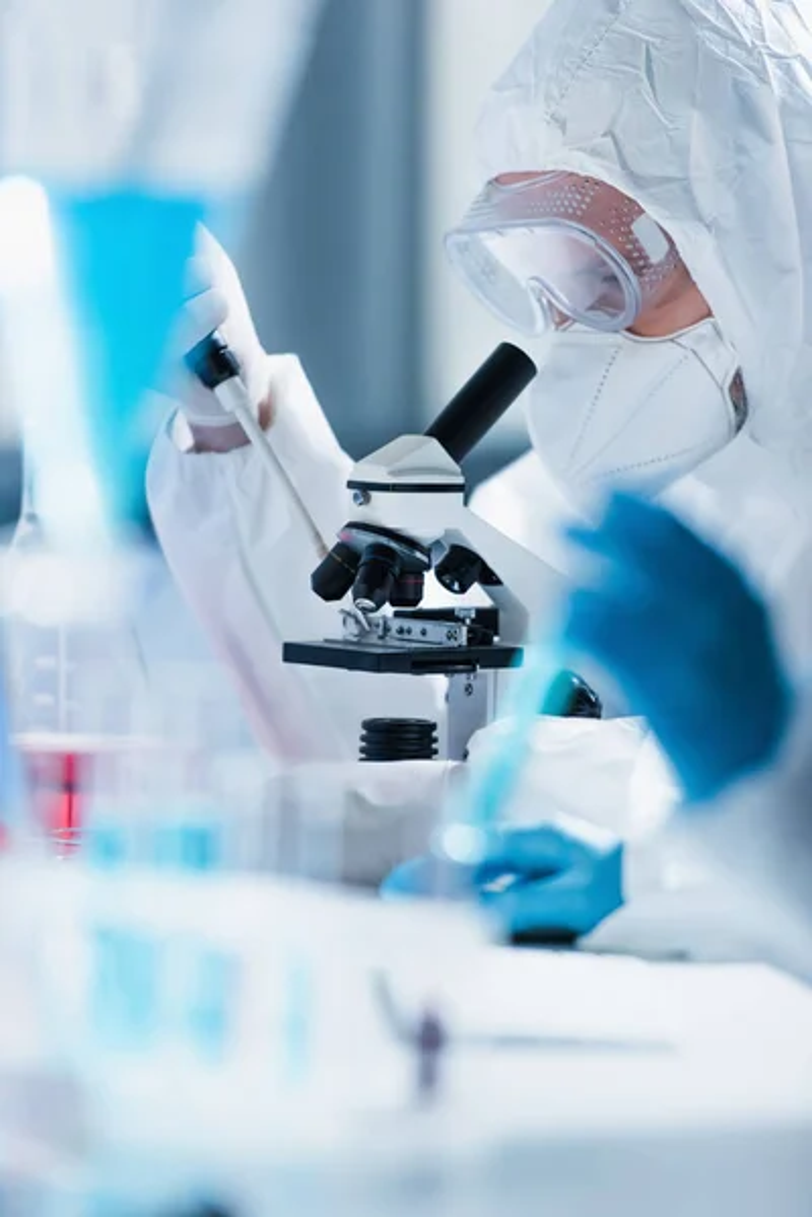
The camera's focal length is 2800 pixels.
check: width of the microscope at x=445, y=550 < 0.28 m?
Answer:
Yes.
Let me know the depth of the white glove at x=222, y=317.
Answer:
Approximately 1.92 m.
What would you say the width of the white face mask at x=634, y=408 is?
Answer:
Probably around 0.14 m.
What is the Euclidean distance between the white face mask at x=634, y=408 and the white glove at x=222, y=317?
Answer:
Roughly 0.29 m.
